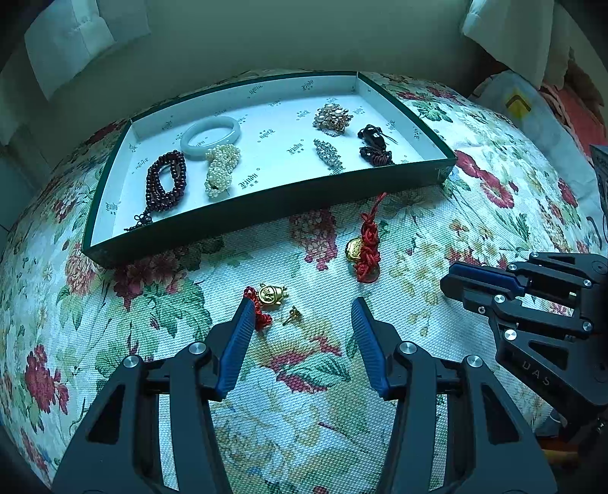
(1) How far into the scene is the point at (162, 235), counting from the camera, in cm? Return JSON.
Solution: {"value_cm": 14.2}
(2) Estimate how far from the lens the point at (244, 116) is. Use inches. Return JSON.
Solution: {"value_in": 9.9}
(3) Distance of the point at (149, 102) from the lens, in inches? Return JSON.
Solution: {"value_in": 14.2}
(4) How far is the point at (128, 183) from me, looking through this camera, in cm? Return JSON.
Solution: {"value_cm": 19.8}
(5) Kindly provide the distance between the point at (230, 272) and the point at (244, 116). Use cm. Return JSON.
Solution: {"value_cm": 20.5}
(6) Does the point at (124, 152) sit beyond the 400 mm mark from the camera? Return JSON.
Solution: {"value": false}
